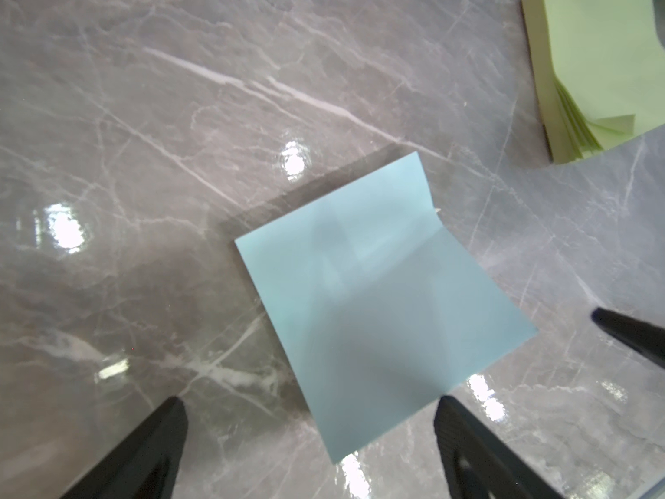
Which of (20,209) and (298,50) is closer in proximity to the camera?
(20,209)

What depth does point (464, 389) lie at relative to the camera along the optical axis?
14.8 centimetres

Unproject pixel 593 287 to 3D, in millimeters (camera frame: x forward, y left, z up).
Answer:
(174, -146, -20)

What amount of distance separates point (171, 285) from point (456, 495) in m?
0.110

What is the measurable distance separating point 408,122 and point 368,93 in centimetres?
2.1

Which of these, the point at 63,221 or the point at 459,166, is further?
the point at 459,166

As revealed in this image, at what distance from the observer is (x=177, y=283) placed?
100 mm

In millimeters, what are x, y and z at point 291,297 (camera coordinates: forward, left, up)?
(106, 15, -16)

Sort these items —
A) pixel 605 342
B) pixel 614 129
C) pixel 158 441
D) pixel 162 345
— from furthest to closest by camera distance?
pixel 605 342
pixel 614 129
pixel 162 345
pixel 158 441

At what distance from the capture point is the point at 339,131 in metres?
0.117

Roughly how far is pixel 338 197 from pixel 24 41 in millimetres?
107

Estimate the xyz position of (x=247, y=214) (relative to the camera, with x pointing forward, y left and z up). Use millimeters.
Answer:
(107, 32, 12)

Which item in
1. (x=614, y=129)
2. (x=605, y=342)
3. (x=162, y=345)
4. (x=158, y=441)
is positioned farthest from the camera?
(x=605, y=342)

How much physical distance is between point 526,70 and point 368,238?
11.6 centimetres

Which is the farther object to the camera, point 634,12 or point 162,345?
point 634,12

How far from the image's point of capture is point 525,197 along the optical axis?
6.00 inches

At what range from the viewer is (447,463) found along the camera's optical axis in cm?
9.6

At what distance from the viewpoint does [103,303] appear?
93 millimetres

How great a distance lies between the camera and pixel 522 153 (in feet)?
0.492

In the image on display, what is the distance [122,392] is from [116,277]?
38 millimetres

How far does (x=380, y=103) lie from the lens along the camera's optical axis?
0.122 metres

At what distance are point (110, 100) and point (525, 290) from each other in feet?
0.639

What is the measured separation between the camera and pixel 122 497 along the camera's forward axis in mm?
59
